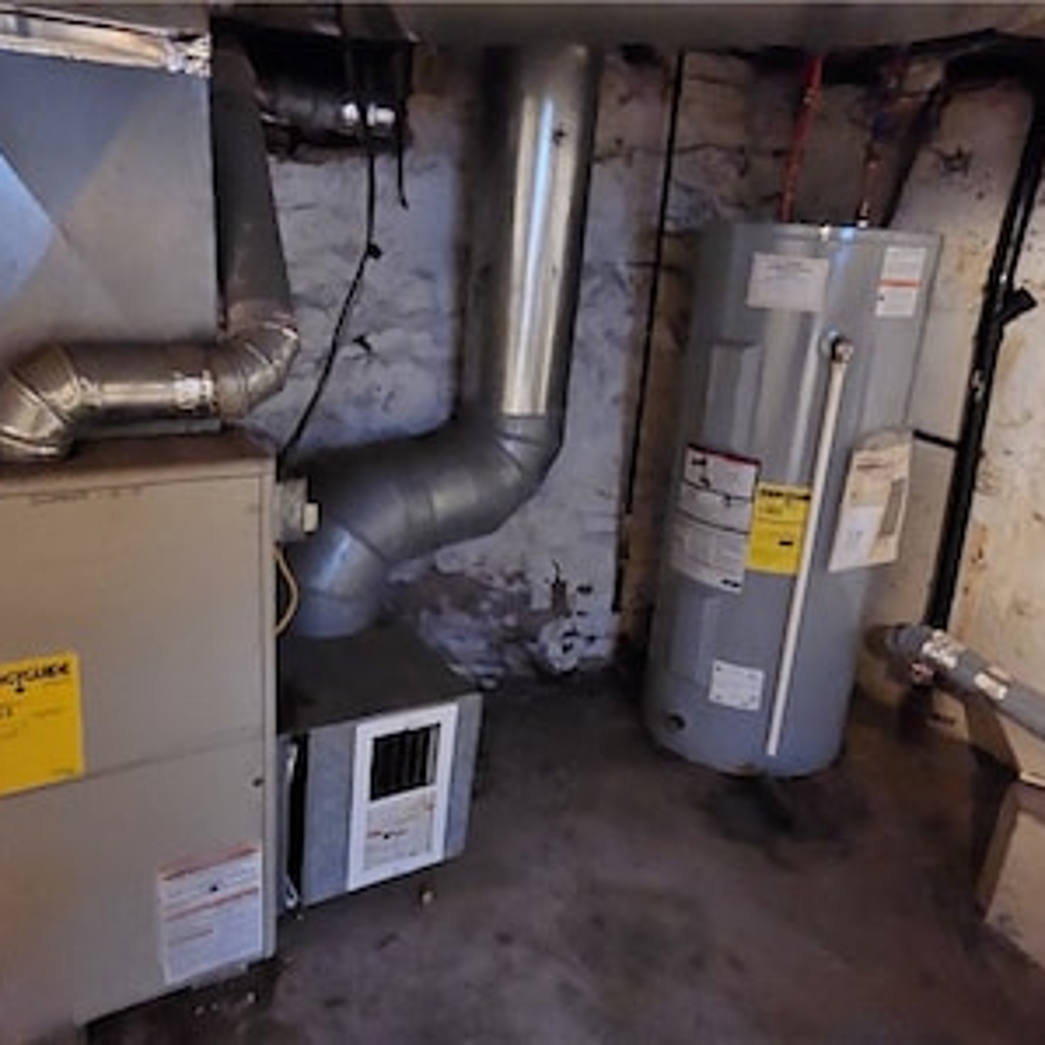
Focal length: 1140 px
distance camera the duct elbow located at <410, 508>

95.3 in

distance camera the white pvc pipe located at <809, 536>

97.9 in

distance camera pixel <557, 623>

120.8 in

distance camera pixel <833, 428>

95.0 in

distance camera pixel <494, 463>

100.1 in

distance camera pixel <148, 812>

72.3 in

